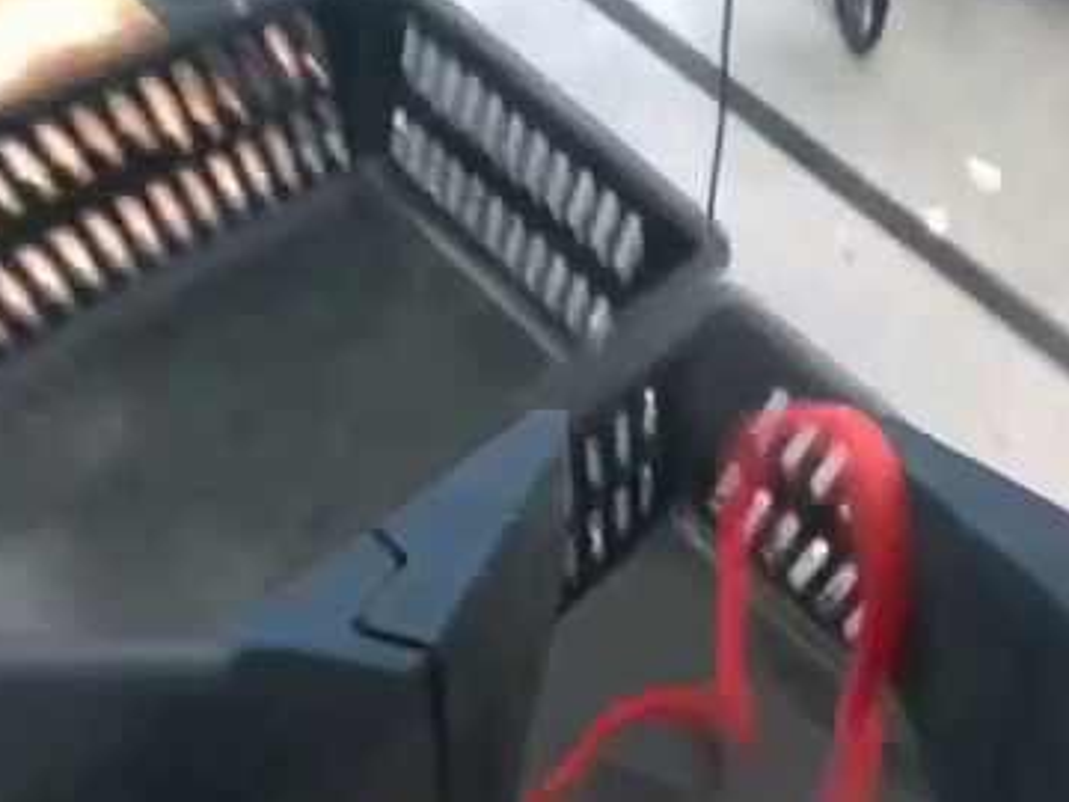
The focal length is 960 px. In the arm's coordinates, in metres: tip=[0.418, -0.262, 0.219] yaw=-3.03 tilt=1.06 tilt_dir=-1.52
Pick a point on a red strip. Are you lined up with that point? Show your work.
Red strip: at (714, 708)
Where the gripper would land if it went straight down: (640, 685)
Error right in the image ≈ 0.013 m
Error up in the image ≈ -0.003 m
Image right, in the arm's axes = (cos(yaw), sin(yaw)) = (cos(-3.03), sin(-3.03)) = (-0.994, -0.111)
Image up, in the arm's axes = (-sin(yaw), cos(yaw)) = (0.111, -0.994)
Move = error right × image right + error up × image up = 0.013 × (-0.994, -0.111) + (-0.003) × (0.111, -0.994) = (-0.013, 0.002) m
Target = tip + move = (0.418, -0.262) + (-0.013, 0.002) = (0.405, -0.260) m
Distance to move = √((-0.013)² + 0.002²) = 0.013 m
Lined up (within 0.02 m)? 0.013 < 0.02, so yes
